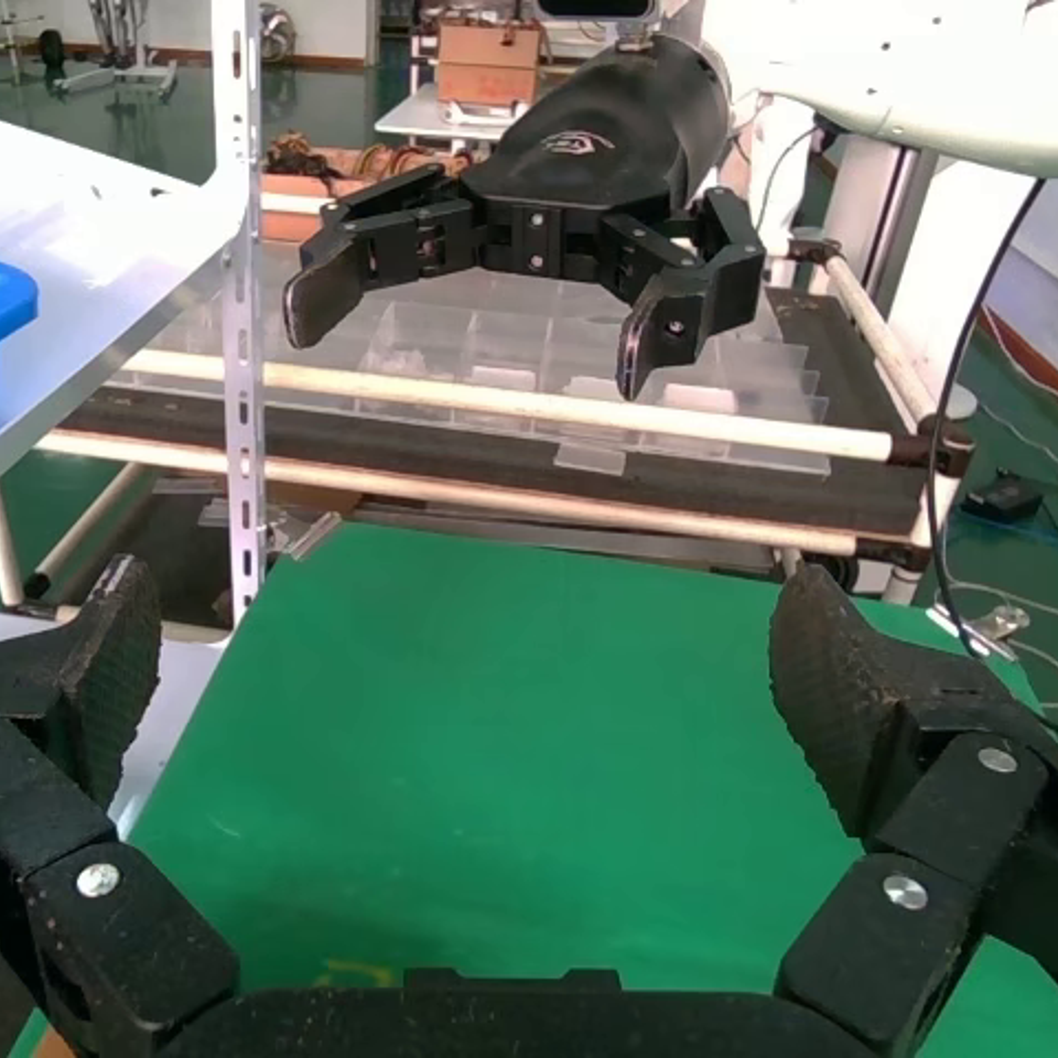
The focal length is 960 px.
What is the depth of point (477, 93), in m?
3.156
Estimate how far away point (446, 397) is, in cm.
100.0
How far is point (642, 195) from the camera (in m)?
0.321
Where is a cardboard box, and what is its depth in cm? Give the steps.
Position in the image: (490, 54)
Edge pixels: (439, 62), (538, 66)
Apparent size = √((538 - 439)² + (66 - 62)²) = 99 px
True size ≈ 32.5 cm
Distance = focal length × true size / apparent size = 960 × 32.5 / 99 = 315.2 cm
